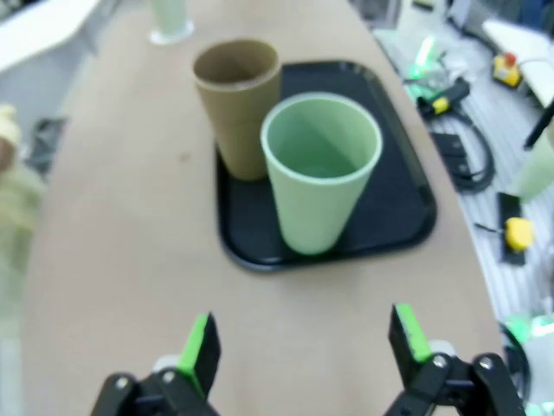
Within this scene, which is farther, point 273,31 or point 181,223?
point 273,31

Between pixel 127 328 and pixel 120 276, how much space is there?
0.064 meters

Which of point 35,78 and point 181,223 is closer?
point 181,223

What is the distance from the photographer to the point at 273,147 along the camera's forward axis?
25.0 cm

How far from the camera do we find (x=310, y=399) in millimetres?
272

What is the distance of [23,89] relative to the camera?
37.96 inches

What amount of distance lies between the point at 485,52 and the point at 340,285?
37.71 inches

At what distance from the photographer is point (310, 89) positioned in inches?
18.22

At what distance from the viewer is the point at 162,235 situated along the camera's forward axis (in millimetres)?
361

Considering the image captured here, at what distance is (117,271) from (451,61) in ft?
2.815

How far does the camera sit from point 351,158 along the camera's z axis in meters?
0.271

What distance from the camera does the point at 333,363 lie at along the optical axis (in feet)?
0.949

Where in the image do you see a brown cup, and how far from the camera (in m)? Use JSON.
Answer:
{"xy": [238, 104], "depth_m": 0.265}

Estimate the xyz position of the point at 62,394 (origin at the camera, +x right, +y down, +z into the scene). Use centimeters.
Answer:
(-25.3, 21.5, 26.4)

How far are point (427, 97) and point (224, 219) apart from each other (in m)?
0.562

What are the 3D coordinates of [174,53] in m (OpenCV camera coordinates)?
(-0.202, -0.314, 0.543)

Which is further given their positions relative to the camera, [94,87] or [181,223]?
[94,87]

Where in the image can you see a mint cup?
(320, 173)

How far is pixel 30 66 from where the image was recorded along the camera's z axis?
0.956 m
